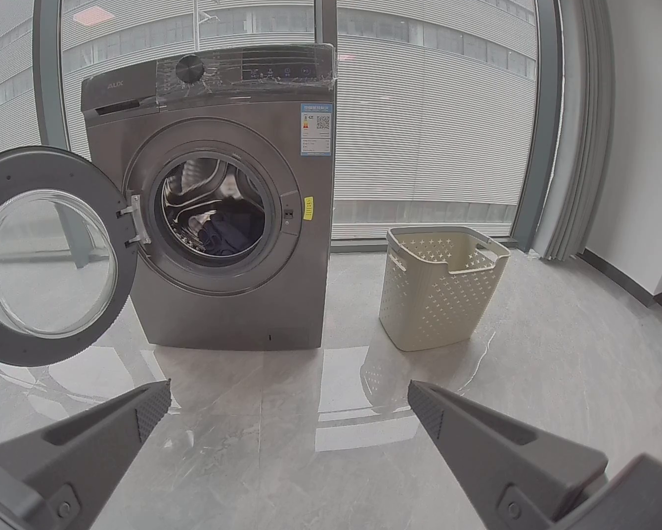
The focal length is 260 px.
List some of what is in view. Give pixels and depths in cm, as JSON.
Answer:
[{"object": "laundry basket", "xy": [439, 280], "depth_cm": 70.4}]

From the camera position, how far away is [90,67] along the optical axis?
0.717 m

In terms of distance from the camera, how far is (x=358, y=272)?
129.6cm

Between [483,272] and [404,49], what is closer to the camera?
[483,272]

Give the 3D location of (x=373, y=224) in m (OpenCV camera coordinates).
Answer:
(0.249, -0.230, 1.491)

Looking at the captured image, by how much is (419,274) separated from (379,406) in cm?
37.5

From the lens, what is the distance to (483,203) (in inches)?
62.38

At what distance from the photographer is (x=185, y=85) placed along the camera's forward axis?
0.392m

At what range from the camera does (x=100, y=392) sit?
52.7cm

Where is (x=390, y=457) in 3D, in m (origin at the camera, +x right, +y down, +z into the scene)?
(0.160, 0.458, 0.538)

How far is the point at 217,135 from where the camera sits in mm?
467

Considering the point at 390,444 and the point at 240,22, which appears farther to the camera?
the point at 240,22

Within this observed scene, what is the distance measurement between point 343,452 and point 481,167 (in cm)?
163.9

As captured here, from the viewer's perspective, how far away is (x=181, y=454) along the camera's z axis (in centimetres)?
46.2

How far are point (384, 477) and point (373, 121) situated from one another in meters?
1.370

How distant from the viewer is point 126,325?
30.99 inches

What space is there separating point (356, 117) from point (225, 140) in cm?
88.4

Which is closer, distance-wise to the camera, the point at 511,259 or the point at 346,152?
the point at 346,152
